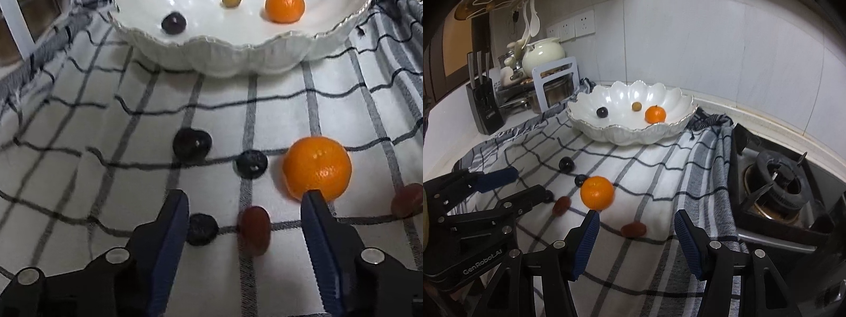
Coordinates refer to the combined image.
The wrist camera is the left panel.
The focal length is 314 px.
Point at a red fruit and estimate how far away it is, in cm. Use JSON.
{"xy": [254, 228], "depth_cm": 17.7}
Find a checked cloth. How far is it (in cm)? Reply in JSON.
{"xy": [95, 138], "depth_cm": 24.2}
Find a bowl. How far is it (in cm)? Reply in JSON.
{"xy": [248, 62], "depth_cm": 24.6}
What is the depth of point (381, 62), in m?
0.304
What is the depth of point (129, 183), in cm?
21.9
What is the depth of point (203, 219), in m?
0.184
